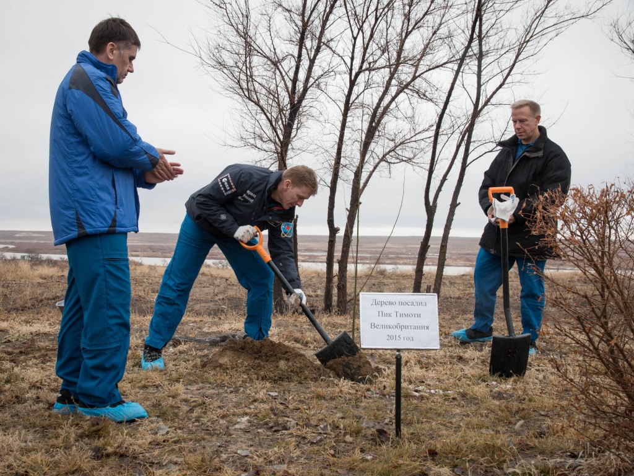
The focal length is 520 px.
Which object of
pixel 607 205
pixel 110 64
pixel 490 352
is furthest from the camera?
pixel 490 352

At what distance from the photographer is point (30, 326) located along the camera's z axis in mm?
5867

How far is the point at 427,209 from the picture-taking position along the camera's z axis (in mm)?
8508

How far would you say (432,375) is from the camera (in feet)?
13.8

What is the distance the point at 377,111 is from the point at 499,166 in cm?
327

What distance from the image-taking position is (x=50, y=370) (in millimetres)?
4023

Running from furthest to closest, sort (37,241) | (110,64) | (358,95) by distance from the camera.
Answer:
(37,241), (358,95), (110,64)

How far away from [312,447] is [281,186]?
2.17 meters

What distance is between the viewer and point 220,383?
3.84m

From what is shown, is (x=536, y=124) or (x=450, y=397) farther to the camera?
(x=536, y=124)

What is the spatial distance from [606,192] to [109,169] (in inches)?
99.7

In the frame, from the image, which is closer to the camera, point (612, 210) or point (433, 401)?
point (612, 210)

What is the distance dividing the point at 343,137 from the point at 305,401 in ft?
17.5

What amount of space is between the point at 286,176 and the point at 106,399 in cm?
214

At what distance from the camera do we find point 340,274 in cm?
862

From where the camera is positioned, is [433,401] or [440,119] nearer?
[433,401]

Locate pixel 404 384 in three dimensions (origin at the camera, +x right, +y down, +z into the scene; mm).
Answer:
(666, 1113, 3957)

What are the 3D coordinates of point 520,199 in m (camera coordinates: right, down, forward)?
(1.93, -0.37, 4.95)

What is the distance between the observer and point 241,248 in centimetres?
443

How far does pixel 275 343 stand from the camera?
4414mm

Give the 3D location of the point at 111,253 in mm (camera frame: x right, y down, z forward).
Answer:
(-1131, 83, 2859)

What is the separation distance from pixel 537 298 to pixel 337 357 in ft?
6.36

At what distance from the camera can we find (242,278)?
455 centimetres
